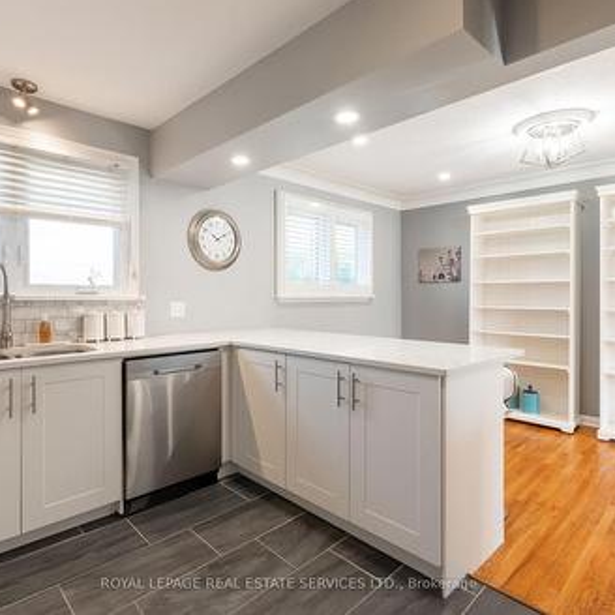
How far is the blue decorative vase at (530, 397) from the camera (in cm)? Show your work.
Edge pixels: (529, 384), (529, 414)
Actual size ≈ 29.7 cm
Size in the image = 414 − 384 = 30 px
Focal length ≈ 420 px
Depth = focal length × actual size ÷ size in the image = 420 × 29.7 ÷ 30 = 415.8 cm
